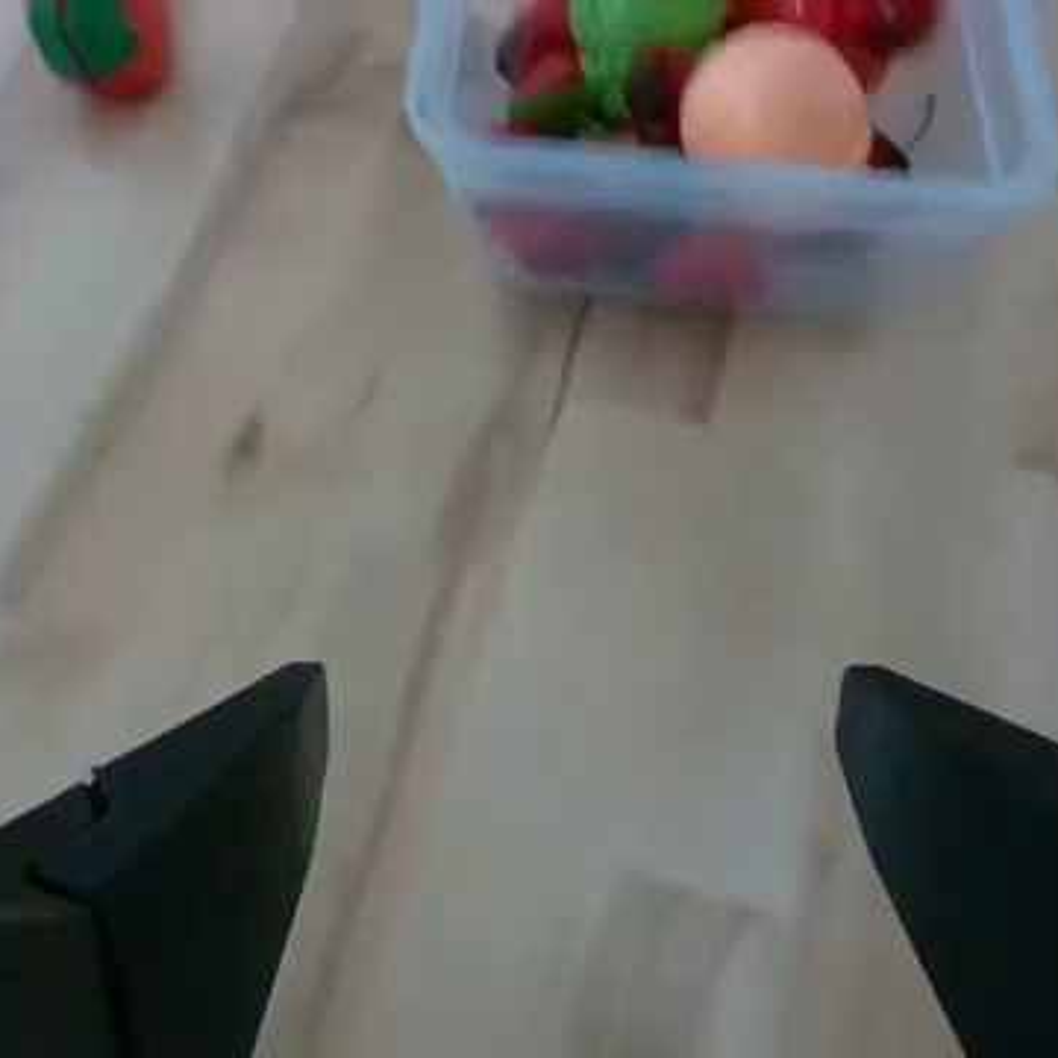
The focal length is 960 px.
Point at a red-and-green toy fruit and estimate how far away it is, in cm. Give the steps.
Location: (121, 74)
Opposite edges: (39, 49), (171, 49)
Span in pixels = 171 - 39 = 132 px
Physical span: about 4.3 cm
Distance = focal length * physical span / span in pixels = 960 * 4.3 / 132 = 31.3 cm
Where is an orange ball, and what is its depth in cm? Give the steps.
Location: (774, 107)
Opposite edges: (686, 89), (865, 98)
Span in pixels = sqrt((865 - 686)^2 + (98 - 89)^2) = 179 px
Physical span: about 5.0 cm
Distance = focal length * physical span / span in pixels = 960 * 5.0 / 179 = 26.8 cm
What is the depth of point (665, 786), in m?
0.232
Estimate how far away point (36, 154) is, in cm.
32.7
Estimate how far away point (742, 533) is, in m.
0.264
